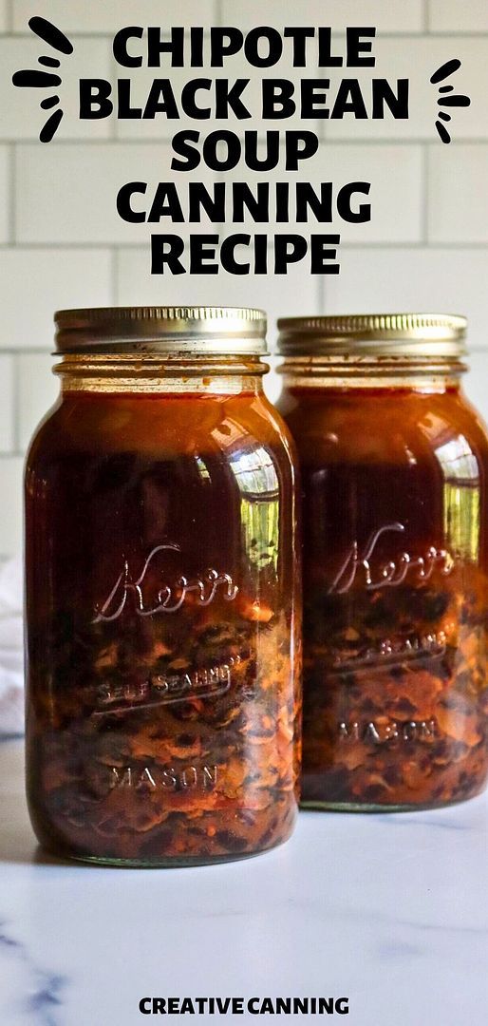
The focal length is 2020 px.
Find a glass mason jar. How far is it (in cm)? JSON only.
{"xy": [161, 594], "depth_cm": 84.2}
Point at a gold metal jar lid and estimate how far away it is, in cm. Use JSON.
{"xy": [163, 331], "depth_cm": 84.4}
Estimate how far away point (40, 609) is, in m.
0.865
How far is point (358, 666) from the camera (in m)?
0.931
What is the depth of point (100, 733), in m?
0.854
